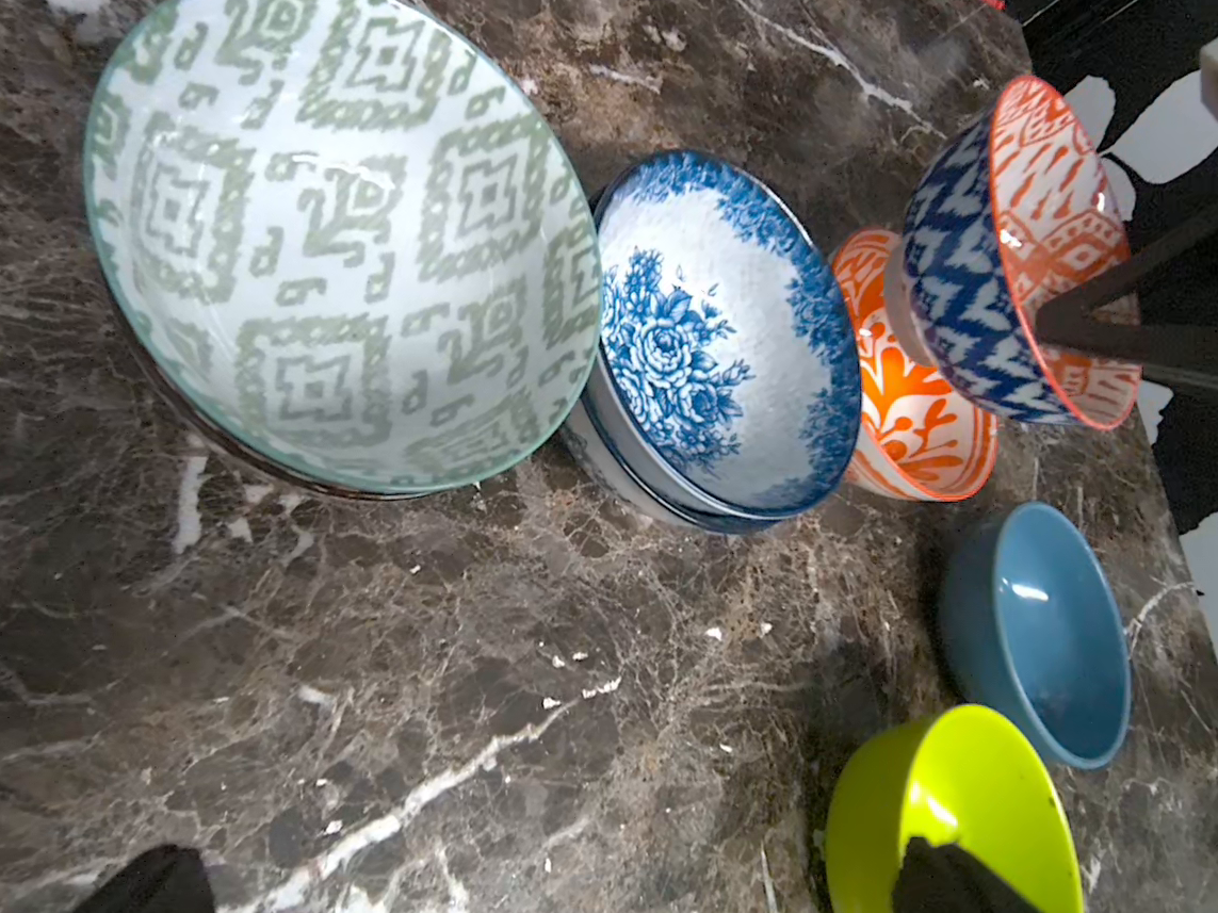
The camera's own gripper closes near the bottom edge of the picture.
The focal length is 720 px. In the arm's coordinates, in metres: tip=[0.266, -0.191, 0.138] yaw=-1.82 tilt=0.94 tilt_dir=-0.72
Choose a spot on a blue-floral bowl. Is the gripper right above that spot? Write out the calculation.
Blue-floral bowl: pixel (730, 360)
Where the gripper would land: (311, 810)
Gap right in the image ≈ 0.134 m
Gap up in the image ≈ 0.146 m
Image right, in the arm's axes = (cos(yaw), sin(yaw)) = (cos(-1.82), sin(-1.82)) = (-0.247, -0.969)
Image up, in the arm's axes = (-sin(yaw), cos(yaw)) = (0.969, -0.247)
Move = gap right × image right + gap up × image up = 0.134 × (-0.247, -0.969) + 0.146 × (0.969, -0.247) = (0.108, -0.166) m
Target = tip + move = (0.266, -0.191) + (0.108, -0.166) = (0.374, -0.357) m
Distance to move = √(0.108² + (-0.166)²) = 0.198 m
Lined up (within 0.02 m)? 0.198 ≥ 0.02, so no
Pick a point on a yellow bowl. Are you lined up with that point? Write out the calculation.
Yellow bowl: pixel (949, 781)
Where the gripper would land: (311, 810)
Gap right in the image ≈ 0.254 m
Gap up in the image ≈ 0.001 m
Image right, in the arm's axes = (cos(yaw), sin(yaw)) = (cos(-1.82), sin(-1.82)) = (-0.247, -0.969)
Image up, in the arm's axes = (-sin(yaw), cos(yaw)) = (0.969, -0.247)
Move = gap right × image right + gap up × image up = 0.254 × (-0.247, -0.969) + 0.001 × (0.969, -0.247) = (-0.062, -0.246) m
Target = tip + move = (0.266, -0.191) + (-0.062, -0.246) = (0.204, -0.437) m
Distance to move = √((-0.062)² + (-0.246)²) = 0.254 m
Lined up (within 0.02 m)? 0.254 ≥ 0.02, so no
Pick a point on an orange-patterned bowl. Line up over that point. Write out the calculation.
Orange-patterned bowl: pixel (928, 435)
Where the gripper would land: (311, 810)
Gap right in the image ≈ 0.231 m
Gap up in the image ≈ 0.130 m
Image right, in the arm's axes = (cos(yaw), sin(yaw)) = (cos(-1.82), sin(-1.82)) = (-0.247, -0.969)
Image up, in the arm's axes = (-sin(yaw), cos(yaw)) = (0.969, -0.247)
Move = gap right × image right + gap up × image up = 0.231 × (-0.247, -0.969) + 0.130 × (0.969, -0.247) = (0.069, -0.256) m
Target = tip + move = (0.266, -0.191) + (0.069, -0.256) = (0.335, -0.447) m
Distance to move = √(0.069² + (-0.256)²) = 0.265 m
Lined up to begin with (within 0.02 m)? 0.265 ≥ 0.02, so no
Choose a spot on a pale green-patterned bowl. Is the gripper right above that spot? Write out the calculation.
Pale green-patterned bowl: pixel (339, 213)
Where the gripper would land: (311, 810)
Gap right in the image ≈ -0.017 m (measured in the arm's xy plane; from this camera angle, the point appears right of the landing spot)
Gap up in the image ≈ 0.149 m
Image right, in the arm's axes = (cos(yaw), sin(yaw)) = (cos(-1.82), sin(-1.82)) = (-0.247, -0.969)
Image up, in the arm's axes = (-sin(yaw), cos(yaw)) = (0.969, -0.247)
Move = gap right × image right + gap up × image up = -0.017 × (-0.247, -0.969) + 0.149 × (0.969, -0.247) = (0.149, -0.020) m
Target = tip + move = (0.266, -0.191) + (0.149, -0.020) = (0.415, -0.211) m
Distance to move = √(0.149² + (-0.020)²) = 0.150 m
Lined up (within 0.02 m)? 0.150 ≥ 0.02, so no
